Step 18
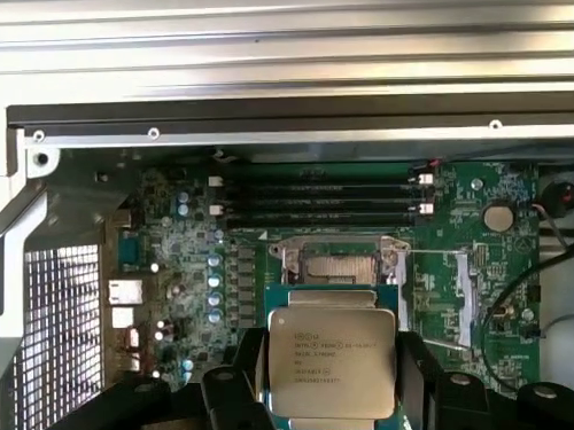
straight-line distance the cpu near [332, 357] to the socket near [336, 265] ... 7.6 in.
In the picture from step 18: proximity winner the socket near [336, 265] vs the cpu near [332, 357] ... The cpu.
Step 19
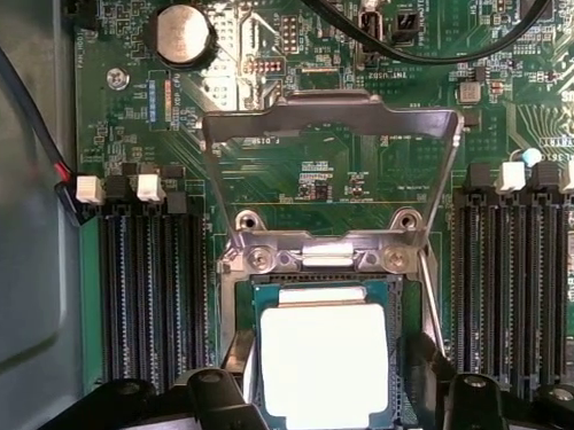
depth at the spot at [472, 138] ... 6.1 in.
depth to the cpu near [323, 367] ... 5.9 in.
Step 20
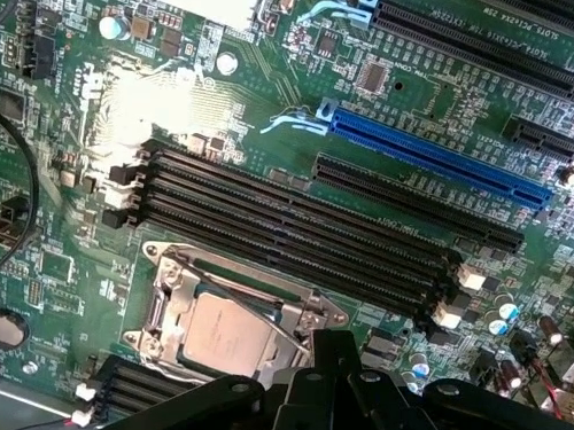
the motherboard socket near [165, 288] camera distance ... 8.7 in.
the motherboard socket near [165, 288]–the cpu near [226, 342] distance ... 1.6 in.
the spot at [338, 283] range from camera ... 8.0 in.
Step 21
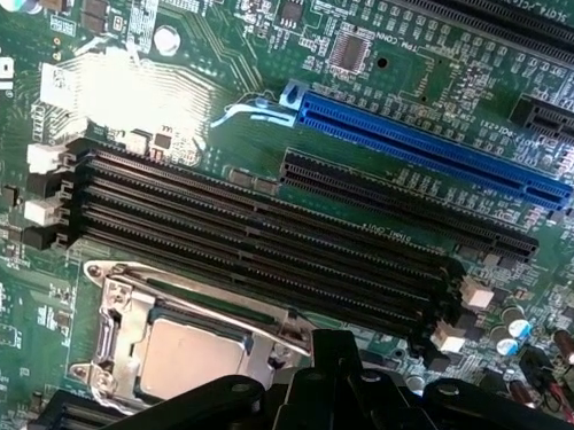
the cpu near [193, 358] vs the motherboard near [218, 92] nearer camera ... The motherboard.
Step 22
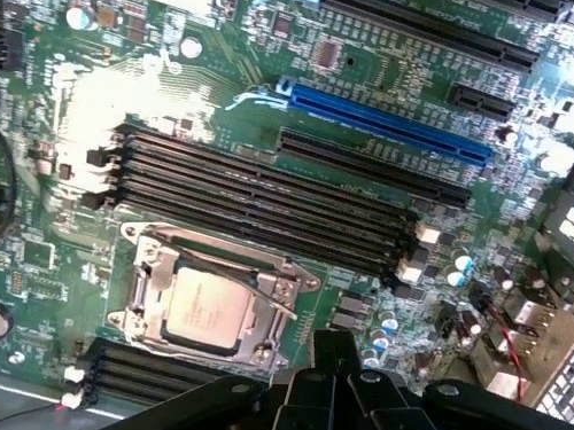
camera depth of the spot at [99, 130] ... 8.2 in.
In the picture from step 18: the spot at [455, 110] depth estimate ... 7.0 in.
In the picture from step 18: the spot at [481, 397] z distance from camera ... 3.6 in.
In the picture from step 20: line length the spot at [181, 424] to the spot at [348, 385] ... 1.6 in.
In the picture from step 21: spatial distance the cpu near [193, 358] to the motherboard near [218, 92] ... 4.2 in.
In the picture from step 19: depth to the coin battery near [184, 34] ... 6.2 in.
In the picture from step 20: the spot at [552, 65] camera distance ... 6.1 in.
